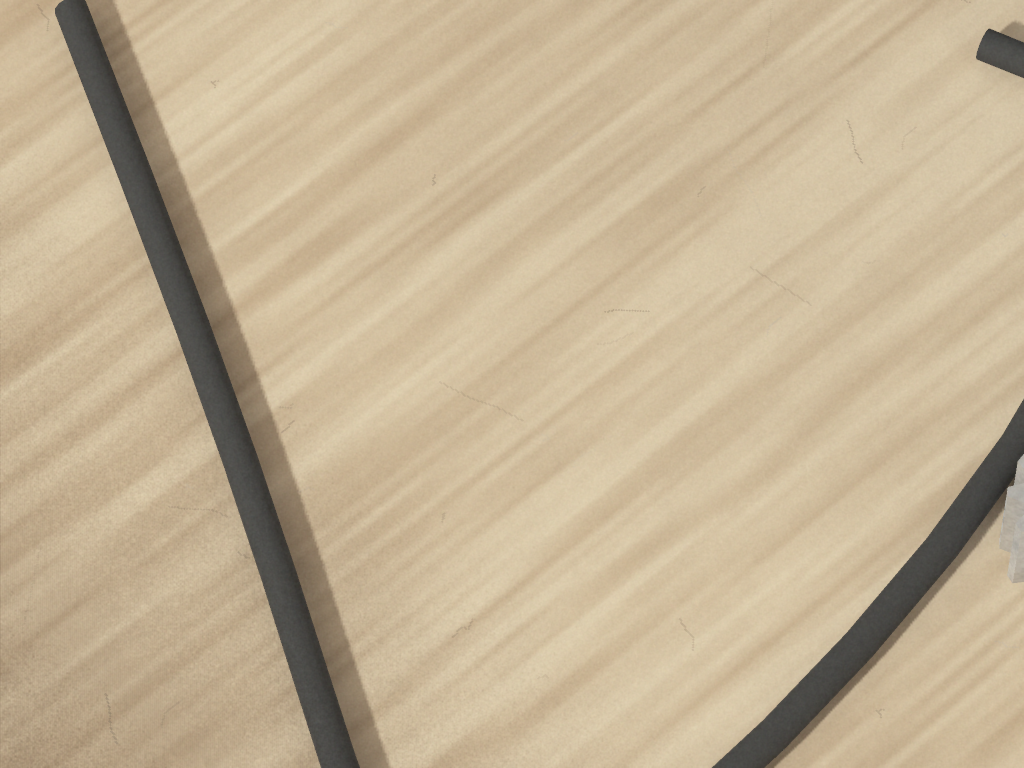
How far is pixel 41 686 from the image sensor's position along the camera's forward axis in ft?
2.80

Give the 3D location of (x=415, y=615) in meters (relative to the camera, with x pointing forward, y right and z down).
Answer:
(0.859, -0.018, 0.043)

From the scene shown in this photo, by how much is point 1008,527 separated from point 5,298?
197 mm

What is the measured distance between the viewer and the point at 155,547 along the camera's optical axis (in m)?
0.87

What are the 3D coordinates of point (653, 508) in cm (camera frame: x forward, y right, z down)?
(87.0, 2.6, 2.3)

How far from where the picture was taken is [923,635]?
85.6cm

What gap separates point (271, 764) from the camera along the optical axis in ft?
2.77

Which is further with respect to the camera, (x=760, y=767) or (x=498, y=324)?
(x=498, y=324)

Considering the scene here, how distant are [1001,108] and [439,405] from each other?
129mm

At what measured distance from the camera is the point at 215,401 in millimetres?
876

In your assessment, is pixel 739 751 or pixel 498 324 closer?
pixel 739 751

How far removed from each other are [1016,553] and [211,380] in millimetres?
154

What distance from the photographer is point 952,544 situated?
859 millimetres

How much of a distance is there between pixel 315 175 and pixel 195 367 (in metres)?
0.05

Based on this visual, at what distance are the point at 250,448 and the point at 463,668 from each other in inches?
2.34

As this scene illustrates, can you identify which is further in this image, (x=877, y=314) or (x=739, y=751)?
(x=877, y=314)

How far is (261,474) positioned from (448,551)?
0.04m

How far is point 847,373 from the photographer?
88.5cm

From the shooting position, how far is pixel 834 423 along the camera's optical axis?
34.62 inches

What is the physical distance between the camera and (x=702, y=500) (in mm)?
871

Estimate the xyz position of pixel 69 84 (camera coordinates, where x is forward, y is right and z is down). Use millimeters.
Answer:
(922, -88, -59)
